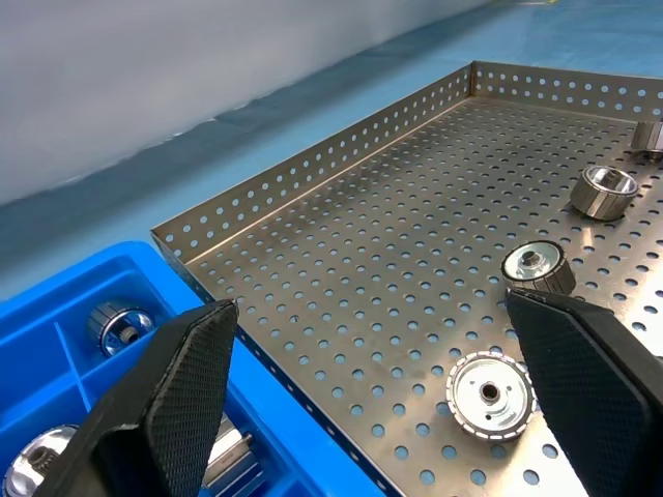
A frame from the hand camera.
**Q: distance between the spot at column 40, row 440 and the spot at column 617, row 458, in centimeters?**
23.8 cm

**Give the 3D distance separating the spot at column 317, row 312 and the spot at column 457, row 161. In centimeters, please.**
22.0 cm

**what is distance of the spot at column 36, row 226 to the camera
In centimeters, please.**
44.1 cm

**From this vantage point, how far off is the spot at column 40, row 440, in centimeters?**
19.8 cm

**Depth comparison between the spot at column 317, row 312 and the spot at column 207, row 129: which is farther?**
The spot at column 207, row 129

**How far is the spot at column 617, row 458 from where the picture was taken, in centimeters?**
6.6 cm

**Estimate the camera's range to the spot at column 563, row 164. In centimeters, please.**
37.1 cm

